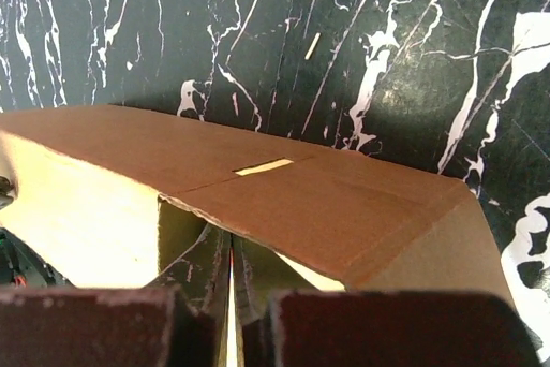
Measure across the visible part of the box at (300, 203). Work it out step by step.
True span ≈ 17.9 cm
Edge pixels: (17, 192), (480, 210)
Span in the image = √((480 − 17)² + (210 − 192)²) = 463 px
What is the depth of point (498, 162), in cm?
13.6
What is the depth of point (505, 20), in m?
0.126
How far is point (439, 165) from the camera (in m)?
0.149
